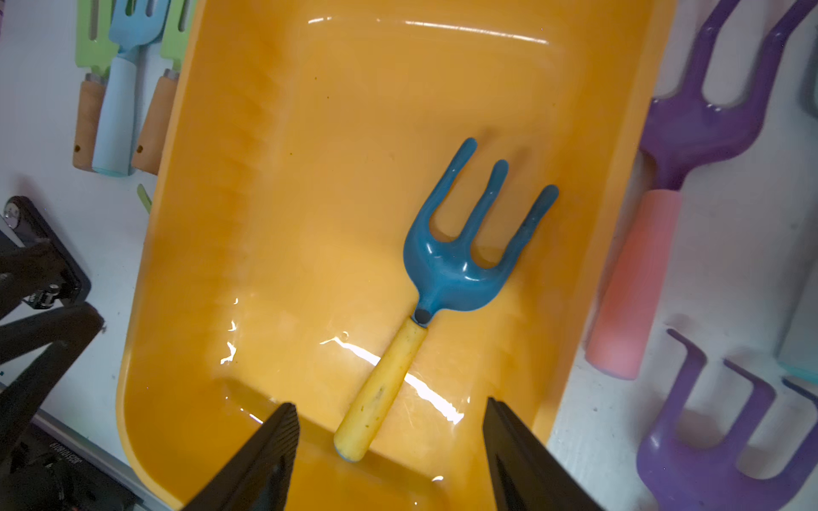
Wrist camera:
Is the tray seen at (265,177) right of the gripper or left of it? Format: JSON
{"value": "left"}

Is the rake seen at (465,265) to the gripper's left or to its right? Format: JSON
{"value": "right"}

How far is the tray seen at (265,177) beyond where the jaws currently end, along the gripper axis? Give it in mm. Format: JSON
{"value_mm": 183}

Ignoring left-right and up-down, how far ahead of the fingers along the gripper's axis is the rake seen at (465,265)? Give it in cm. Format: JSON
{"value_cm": 10.8}

